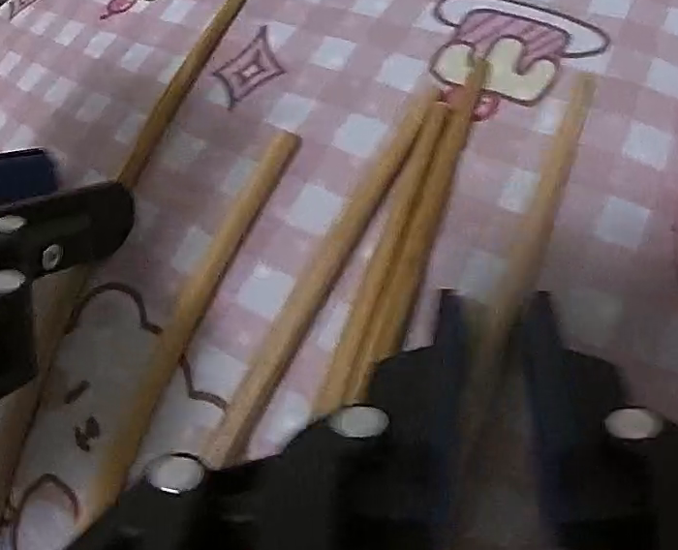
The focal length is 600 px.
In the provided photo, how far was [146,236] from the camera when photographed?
0.527ft

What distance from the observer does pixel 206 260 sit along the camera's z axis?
0.150 m

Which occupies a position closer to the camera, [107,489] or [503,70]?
[107,489]

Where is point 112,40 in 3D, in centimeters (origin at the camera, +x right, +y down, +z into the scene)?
(-9.0, -8.2, 20.4)

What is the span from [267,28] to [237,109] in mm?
34

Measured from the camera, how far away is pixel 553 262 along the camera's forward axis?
129mm

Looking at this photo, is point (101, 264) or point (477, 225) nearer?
point (477, 225)

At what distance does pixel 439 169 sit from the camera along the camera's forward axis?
14.4 centimetres

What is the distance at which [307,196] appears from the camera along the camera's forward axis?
0.501 feet

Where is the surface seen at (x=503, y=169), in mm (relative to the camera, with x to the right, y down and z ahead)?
(40, -26, 142)

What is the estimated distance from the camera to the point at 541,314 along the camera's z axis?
4.32 inches

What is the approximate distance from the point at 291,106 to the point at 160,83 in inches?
2.05

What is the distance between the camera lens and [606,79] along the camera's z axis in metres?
0.144

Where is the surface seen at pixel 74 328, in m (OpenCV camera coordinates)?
(-0.074, 0.017, 0.155)

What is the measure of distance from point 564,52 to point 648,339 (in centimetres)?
8.5

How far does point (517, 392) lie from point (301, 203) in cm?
7.0

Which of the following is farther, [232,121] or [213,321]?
[232,121]

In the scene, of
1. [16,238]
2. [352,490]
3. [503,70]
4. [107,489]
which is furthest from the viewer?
[503,70]

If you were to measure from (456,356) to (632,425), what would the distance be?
1.32 inches

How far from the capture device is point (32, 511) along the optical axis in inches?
5.38

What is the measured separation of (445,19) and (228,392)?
12.2cm

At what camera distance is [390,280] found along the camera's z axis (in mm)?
136

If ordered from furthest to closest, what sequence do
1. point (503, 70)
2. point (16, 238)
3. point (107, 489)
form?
point (503, 70), point (107, 489), point (16, 238)
